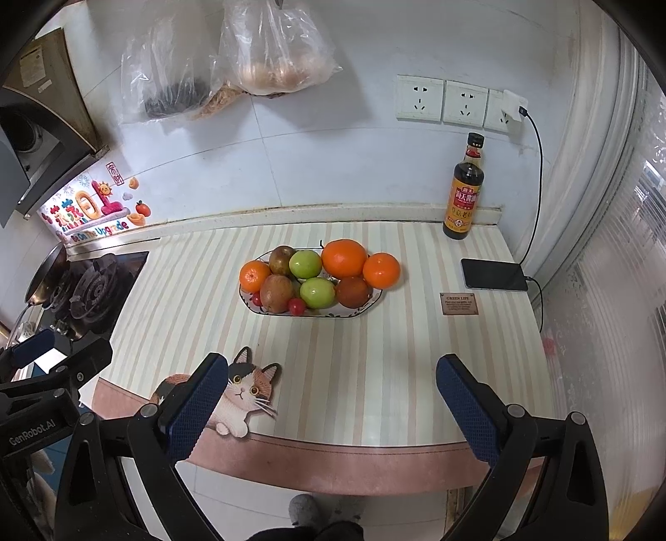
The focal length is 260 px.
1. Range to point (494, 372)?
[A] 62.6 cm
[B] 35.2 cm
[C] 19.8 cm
B
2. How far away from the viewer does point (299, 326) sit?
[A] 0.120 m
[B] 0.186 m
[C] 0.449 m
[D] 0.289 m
C
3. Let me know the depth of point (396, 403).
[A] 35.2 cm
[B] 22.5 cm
A
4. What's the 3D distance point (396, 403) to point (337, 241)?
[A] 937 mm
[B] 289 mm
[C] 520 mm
B
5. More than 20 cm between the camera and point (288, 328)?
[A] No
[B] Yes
B
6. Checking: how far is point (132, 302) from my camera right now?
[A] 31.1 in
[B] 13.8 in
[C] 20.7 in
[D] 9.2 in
C
